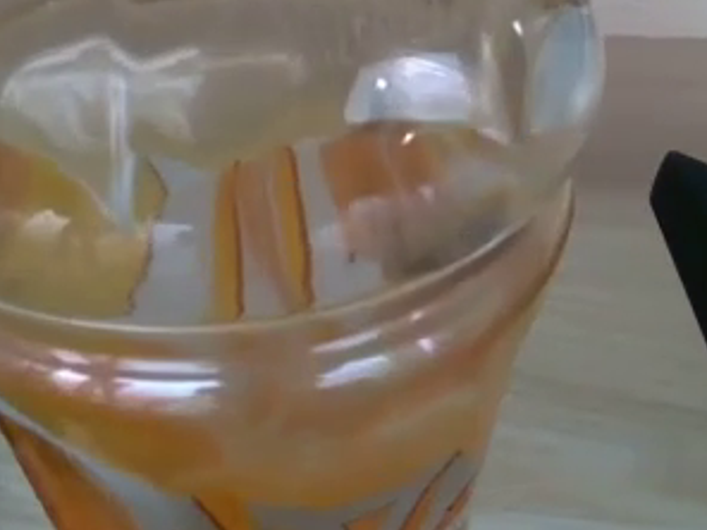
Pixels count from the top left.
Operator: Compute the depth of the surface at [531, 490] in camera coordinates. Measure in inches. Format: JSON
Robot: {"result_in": 8.6}
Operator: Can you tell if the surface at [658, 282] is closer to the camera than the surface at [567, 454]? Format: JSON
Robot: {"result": false}
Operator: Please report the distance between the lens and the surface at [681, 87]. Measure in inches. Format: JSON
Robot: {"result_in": 14.4}
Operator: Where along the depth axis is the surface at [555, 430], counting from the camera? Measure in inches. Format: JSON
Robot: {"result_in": 9.2}
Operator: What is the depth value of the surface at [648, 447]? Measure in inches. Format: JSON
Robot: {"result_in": 9.0}
